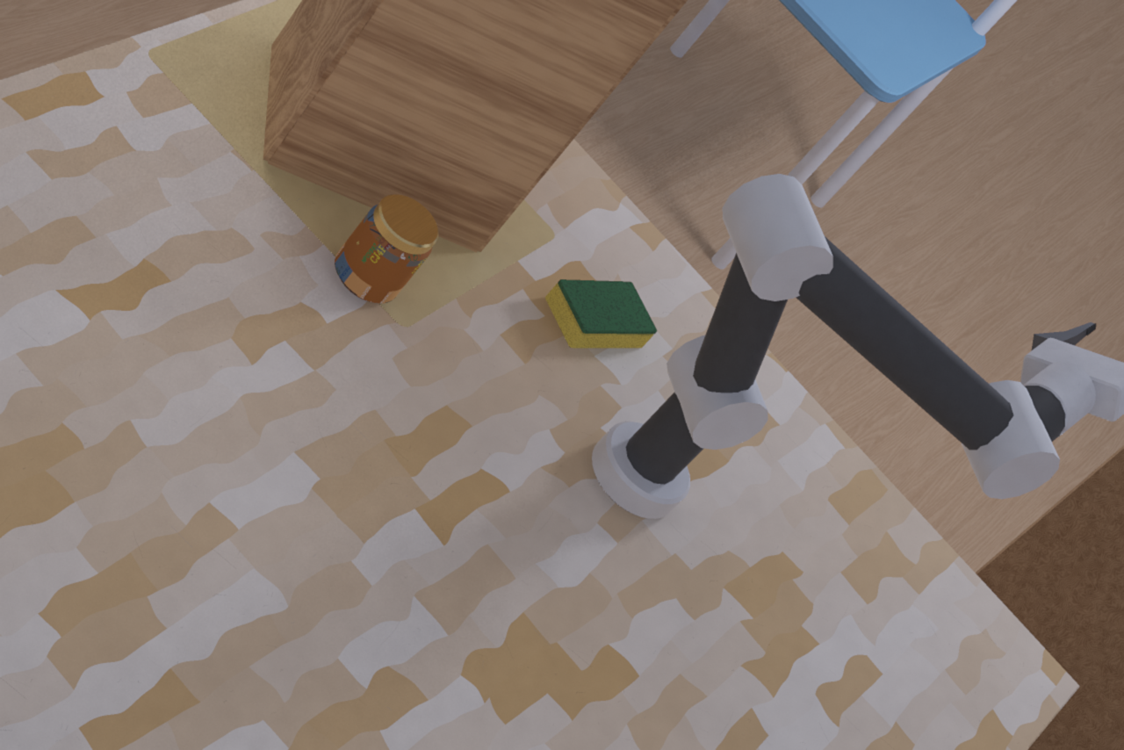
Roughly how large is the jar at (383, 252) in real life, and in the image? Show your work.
Physical span ≈ 11.4 cm
Edges: (353, 292), (421, 204)
Span in the image = √((421 - 353)² + (292 - 204)²) = 111 px
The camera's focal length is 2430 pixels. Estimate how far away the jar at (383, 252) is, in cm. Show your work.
Depth = focal length · physical span / span in the image = 2430 · 11.4 / 111 = 249.6 cm
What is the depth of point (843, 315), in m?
2.289
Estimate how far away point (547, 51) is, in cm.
245.1
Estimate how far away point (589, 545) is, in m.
2.457
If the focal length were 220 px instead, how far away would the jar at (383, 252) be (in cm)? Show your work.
Depth = focal length · physical span / span in the image = 220 · 11.4 / 111 = 22.6 cm
